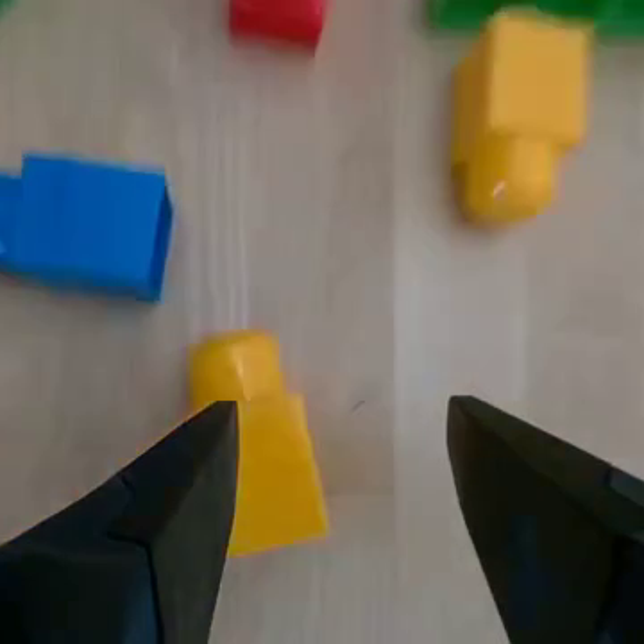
Which would a vertical shutter slit moving right-to-left across the frame expose first, the small yellow block at (523,70) or the blue block at (67,224)? The small yellow block.
Someone sees this photo reflected in a mirror. Which half, left or right, should they look at to find the blue block at (67,224)? Right.
Which way could the red block at (285,27) slide in the image and risk hitting the small yellow block at (523,70), left or right? Right.
If pixels are streamed from the bottom row upward, does the blue block at (67,224) arrive after the red block at (285,27)? No.
If you index the photo as a matrix with rows counted from the top, does the blue block at (67,224) sit in an earlier row than the red block at (285,27)? No.
